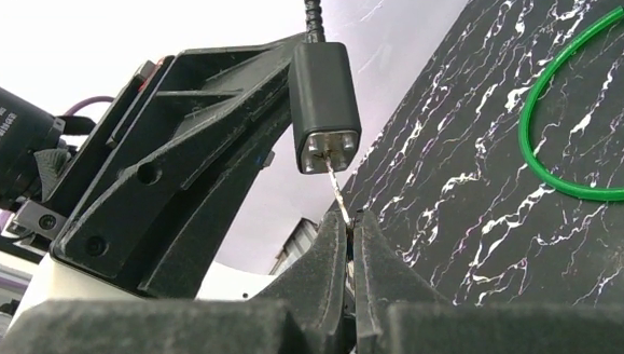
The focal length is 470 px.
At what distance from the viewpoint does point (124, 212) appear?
18.4 cm

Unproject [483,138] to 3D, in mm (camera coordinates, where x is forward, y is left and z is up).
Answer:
(632, -240, 53)

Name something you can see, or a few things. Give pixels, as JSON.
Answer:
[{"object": "key", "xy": [336, 187]}]

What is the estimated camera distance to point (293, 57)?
0.511 ft

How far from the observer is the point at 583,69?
0.544 m

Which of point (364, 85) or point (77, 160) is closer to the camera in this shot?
point (77, 160)

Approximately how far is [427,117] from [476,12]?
0.219 meters

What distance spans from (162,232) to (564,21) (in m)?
0.631

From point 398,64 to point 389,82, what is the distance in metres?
0.038

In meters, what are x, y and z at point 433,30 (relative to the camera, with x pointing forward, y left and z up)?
(0.858, -0.231, 0.277)

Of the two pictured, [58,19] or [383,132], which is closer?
[58,19]

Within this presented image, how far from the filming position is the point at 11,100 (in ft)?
0.791

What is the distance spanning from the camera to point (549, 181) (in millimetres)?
503

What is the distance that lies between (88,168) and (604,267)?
17.08 inches

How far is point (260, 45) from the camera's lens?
195 mm

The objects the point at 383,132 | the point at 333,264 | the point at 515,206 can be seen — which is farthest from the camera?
the point at 383,132

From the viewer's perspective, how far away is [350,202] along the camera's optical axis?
836 mm

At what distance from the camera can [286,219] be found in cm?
92.4
